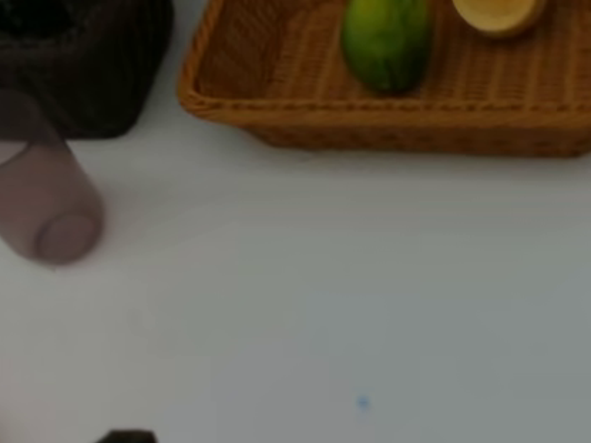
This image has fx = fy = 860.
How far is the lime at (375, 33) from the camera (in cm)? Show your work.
Physical size ≈ 6.0 cm
Opposite edges: (341, 33), (432, 33)
Apparent size = 432 - 341 = 91 px
Distance from the camera = focal length × physical size / apparent size = 860 × 6.0 / 91 = 56.7 cm
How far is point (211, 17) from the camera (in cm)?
56.1
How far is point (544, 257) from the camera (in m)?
0.507
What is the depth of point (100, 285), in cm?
53.8
